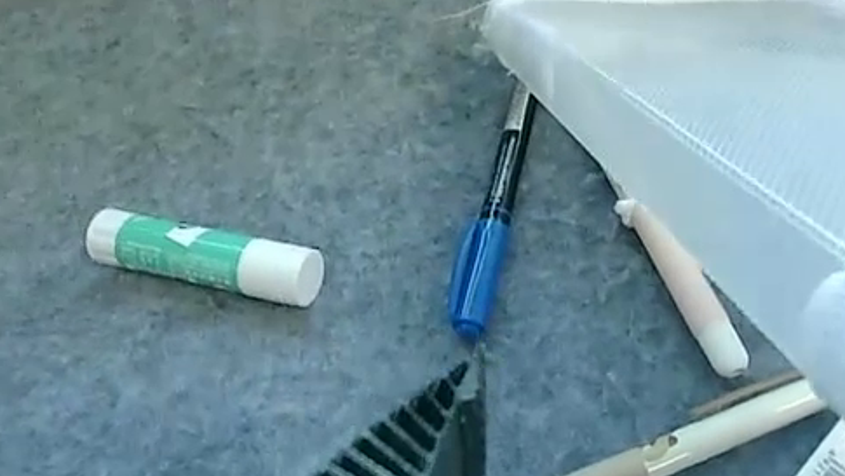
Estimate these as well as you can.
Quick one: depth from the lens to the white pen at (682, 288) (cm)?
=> 25.5 cm
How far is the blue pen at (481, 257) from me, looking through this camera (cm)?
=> 26.7 cm
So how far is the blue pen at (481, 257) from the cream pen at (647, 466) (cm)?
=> 8.7 cm
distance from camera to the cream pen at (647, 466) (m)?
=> 0.225 m
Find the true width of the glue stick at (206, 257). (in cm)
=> 2.0 cm
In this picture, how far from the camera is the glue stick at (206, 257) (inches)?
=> 10.7 in
